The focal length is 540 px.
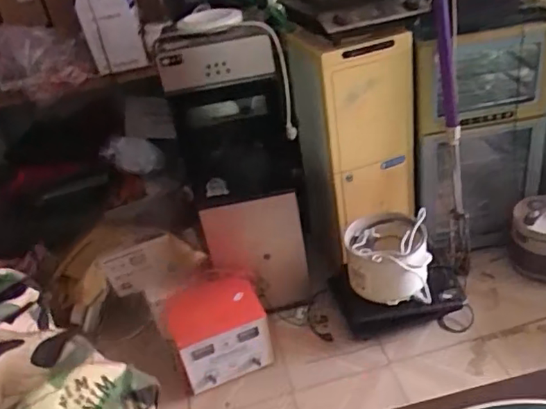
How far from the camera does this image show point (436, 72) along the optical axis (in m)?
1.321

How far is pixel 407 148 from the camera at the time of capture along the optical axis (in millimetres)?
1452

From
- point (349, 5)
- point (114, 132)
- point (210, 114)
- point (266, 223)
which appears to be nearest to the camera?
point (349, 5)

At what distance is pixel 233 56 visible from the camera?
3.851ft

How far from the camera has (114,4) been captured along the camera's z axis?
1577 mm

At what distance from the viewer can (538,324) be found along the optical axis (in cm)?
149.2

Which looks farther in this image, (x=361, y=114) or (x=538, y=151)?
(x=538, y=151)

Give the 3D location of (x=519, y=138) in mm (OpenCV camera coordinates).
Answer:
(702, -188, 1511)

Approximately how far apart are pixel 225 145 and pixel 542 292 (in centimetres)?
109.4

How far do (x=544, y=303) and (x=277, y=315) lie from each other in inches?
31.00

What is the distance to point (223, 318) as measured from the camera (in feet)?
4.772

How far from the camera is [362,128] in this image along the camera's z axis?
138.0cm

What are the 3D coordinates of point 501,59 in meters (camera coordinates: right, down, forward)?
(0.646, -0.408, 1.503)

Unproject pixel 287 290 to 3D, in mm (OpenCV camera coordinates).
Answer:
(44, 255, 1614)

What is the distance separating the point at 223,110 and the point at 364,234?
540 mm

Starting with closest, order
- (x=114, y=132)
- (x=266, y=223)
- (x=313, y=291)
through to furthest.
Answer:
(x=266, y=223), (x=313, y=291), (x=114, y=132)

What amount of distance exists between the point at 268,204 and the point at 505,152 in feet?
2.372

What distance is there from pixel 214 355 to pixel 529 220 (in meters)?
0.961

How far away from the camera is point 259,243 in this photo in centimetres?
151.5

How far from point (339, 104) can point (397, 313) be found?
0.604m

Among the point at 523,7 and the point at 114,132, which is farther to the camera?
the point at 114,132

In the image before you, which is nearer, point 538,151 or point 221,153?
point 538,151

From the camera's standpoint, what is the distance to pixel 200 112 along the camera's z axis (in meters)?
1.298
